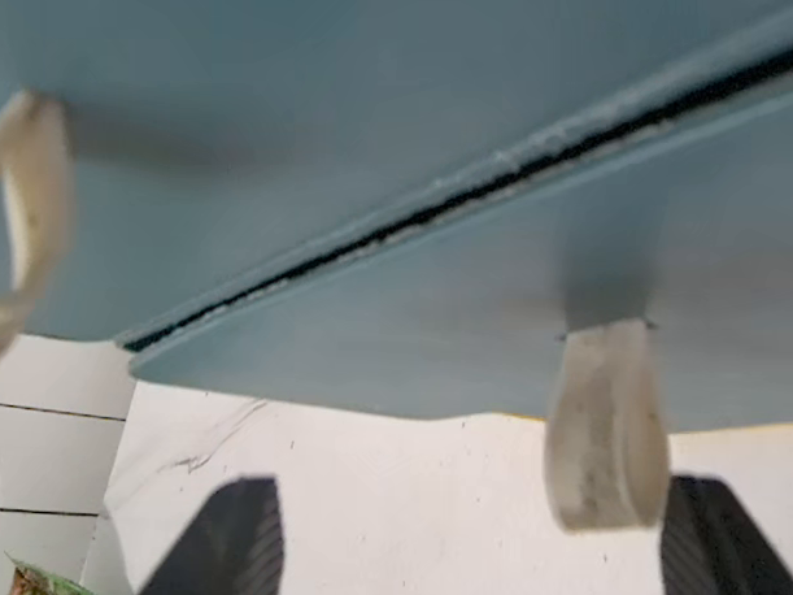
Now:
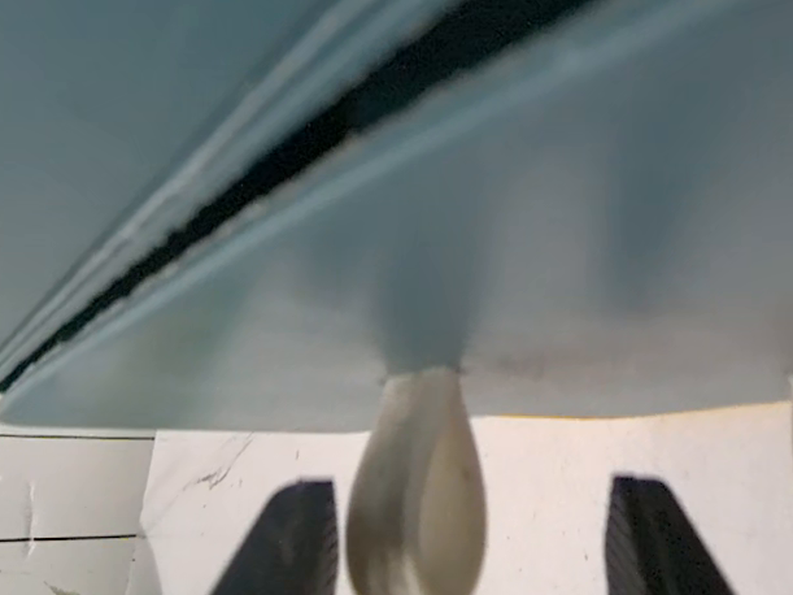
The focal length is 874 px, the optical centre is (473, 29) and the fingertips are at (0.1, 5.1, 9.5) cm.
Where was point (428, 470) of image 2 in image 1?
[629, 406]
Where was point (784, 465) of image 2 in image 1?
out of view
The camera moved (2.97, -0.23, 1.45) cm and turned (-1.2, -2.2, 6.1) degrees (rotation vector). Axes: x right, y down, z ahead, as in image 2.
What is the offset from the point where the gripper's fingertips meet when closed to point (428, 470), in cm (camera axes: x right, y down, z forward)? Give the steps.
Match in image 1: (629, 406)
Lens distortion: small
Without the rotation = (629, 406) rotated by (1.2, 2.2, -6.1) degrees = (701, 367)
Disparity in x = 701 - 428 = 273 px
Pixels from centre = 701 - 473 = 228 px
Depth = (focal length * move right - pixels from centre * move ahead) / disparity = (874 * 2.97 - 228 * 1.45) / 273 = (2595.78 - 330.6) / 273 = 2265.18 / 273 = 8.3 cm
Right of the camera: about -0.4 cm
Down from the camera: about 3.9 cm
From the fingertips = (right, down, depth) - fingertips = (-0.4, 3.9, 8.3) - (0.1, 5.1, 9.5) = (-0.5, -1.2, -1.2) cm
Between the fingers? maybe
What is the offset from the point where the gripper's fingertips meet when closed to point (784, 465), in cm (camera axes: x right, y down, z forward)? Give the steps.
Match in image 1: out of view, so can't triangulate
Depth: about 18.4 cm
Right of the camera: about 6.6 cm
Down from the camera: about 8.6 cm
From the fingertips = (right, down, depth) - fingertips = (6.6, 8.6, 18.4) - (0.1, 5.1, 9.5) = (6.5, 3.5, 8.9) cm
Between the fingers? no
